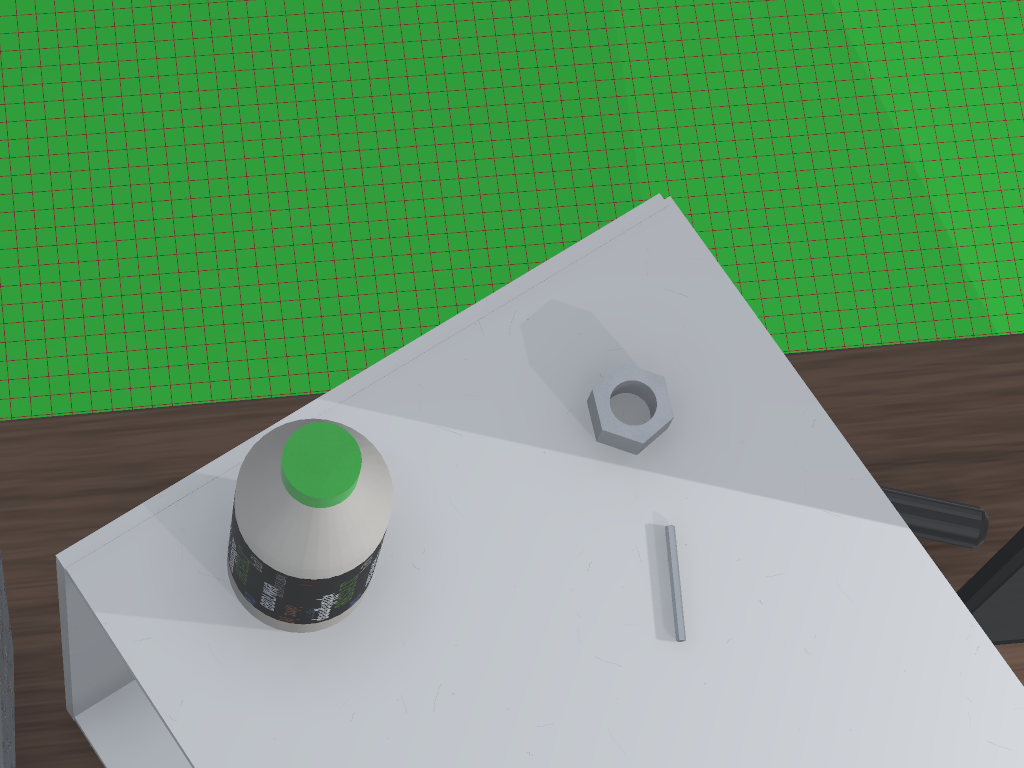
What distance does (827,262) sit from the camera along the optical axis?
259.0 centimetres

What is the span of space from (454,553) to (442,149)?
132.8cm

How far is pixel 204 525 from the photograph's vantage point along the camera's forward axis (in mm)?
1271

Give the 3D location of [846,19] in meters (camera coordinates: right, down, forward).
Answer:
(0.295, -0.321, 2.667)

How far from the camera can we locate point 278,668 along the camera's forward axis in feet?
4.12

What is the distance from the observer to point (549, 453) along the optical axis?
130.0 centimetres

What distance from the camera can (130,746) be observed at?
152.3 centimetres

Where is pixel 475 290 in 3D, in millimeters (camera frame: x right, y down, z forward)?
(-31, -79, 2542)

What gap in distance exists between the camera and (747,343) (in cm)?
132.8

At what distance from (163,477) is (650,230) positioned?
35.9cm

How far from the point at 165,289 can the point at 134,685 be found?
1007 mm

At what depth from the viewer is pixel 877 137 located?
2634 millimetres

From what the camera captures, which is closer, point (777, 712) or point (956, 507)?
point (777, 712)

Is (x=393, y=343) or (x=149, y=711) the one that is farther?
(x=393, y=343)

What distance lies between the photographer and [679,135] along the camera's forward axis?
2.61 metres

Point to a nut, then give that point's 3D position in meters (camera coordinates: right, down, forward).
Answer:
[639, 387], at (0.055, 0.002, 1.304)

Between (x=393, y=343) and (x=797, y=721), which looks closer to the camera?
(x=797, y=721)

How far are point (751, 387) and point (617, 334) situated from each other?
6.3 centimetres
